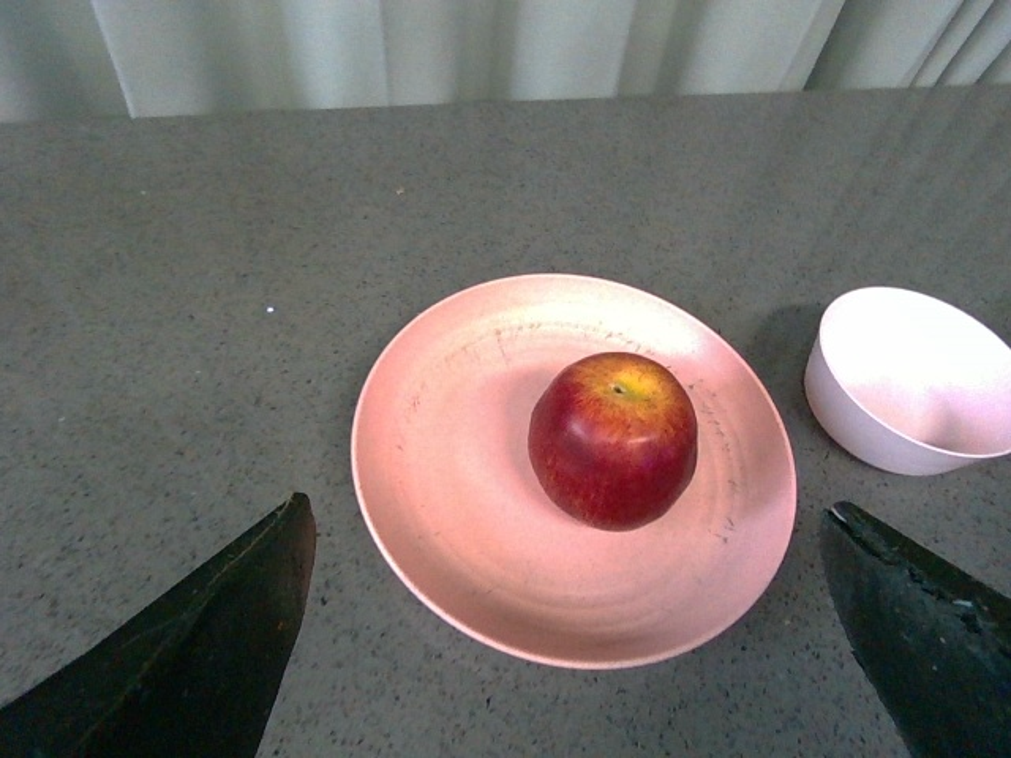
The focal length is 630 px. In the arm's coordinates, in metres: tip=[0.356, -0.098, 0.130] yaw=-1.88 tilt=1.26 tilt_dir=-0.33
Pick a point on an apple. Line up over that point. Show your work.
Apple: at (615, 439)
Spot straight below the gripper: below the picture
Error right in the picture ≈ 0.050 m
Error up in the picture ≈ 0.112 m
Picture right, in the arm's axes = (cos(yaw), sin(yaw)) = (cos(-1.88), sin(-1.88)) = (-0.304, -0.953)
Picture up, in the arm's axes = (-sin(yaw), cos(yaw)) = (0.953, -0.304)
Move = error right × picture right + error up × picture up = 0.050 × (-0.304, -0.953) + 0.112 × (0.953, -0.304) = (0.092, -0.082) m
New position = tip + move = (0.356, -0.098) + (0.092, -0.082) = (0.448, -0.180) m
Distance to move = √(0.092² + (-0.082)²) = 0.123 m
Lined up before moving (within 0.02 m)? 0.123 ≥ 0.02, so no
